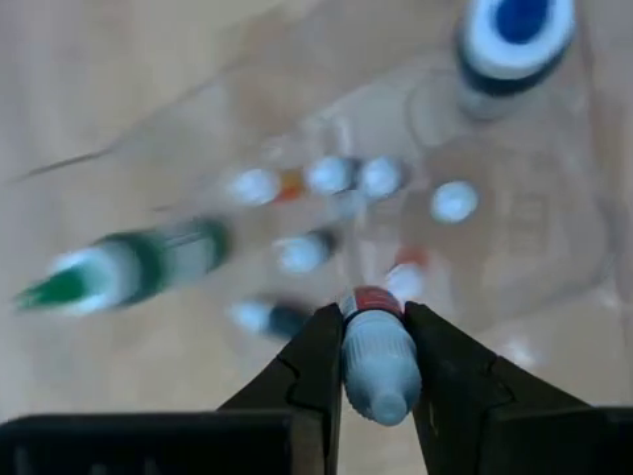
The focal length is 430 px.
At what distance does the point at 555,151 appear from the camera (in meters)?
0.209

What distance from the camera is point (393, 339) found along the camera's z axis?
0.269ft

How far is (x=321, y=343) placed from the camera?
3.16 inches

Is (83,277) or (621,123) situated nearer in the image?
(83,277)

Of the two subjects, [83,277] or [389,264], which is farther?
[389,264]

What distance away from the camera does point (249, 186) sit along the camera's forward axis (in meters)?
0.261

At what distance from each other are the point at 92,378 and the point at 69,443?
33.6 centimetres

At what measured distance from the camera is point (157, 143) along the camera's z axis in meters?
0.275

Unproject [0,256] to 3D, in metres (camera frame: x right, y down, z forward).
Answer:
(-0.242, 0.015, 0.331)

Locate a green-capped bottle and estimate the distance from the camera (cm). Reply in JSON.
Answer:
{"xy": [128, 265], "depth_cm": 18.5}

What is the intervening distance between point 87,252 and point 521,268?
0.685 ft

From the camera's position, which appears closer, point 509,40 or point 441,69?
point 509,40

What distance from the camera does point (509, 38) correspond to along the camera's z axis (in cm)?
13.5

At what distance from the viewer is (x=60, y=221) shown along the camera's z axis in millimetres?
308

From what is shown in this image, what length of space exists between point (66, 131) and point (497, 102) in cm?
27.3

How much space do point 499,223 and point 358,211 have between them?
0.249 ft

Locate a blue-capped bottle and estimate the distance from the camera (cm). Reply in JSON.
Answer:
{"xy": [512, 33], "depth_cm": 13.4}

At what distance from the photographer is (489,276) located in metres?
0.228

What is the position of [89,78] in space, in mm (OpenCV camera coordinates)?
(-148, -103, 281)

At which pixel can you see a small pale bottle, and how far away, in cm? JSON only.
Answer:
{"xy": [377, 370], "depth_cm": 7.6}
